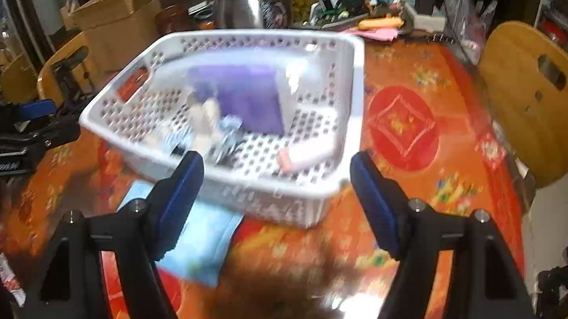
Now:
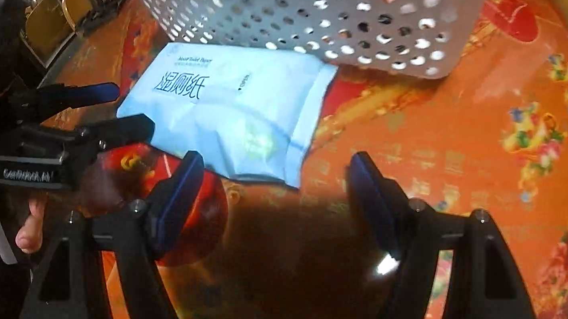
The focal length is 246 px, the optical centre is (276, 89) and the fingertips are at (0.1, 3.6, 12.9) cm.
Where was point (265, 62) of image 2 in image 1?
[198, 217]
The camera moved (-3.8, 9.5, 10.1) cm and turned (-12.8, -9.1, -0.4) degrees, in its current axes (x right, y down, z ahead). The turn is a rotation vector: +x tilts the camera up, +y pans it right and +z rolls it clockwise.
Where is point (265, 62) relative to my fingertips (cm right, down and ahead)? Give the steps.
In image 1: (198, 217)
Lens distortion: too large to triangulate
Depth by eye ≈ 15.7 cm
Right of the camera = (x - centre x) · depth / focal length = (265 - 276) · 15.7 / 246 = -0.7 cm
Down from the camera = (y - centre y) · depth / focal length = (62 - 89) · 15.7 / 246 = -1.7 cm
From the fingertips = (right, down, depth) - fingertips = (-0.7, -1.7, 15.7) - (0.1, 3.6, 12.9) = (-0.8, -5.3, 2.8) cm
Between the fingers? no
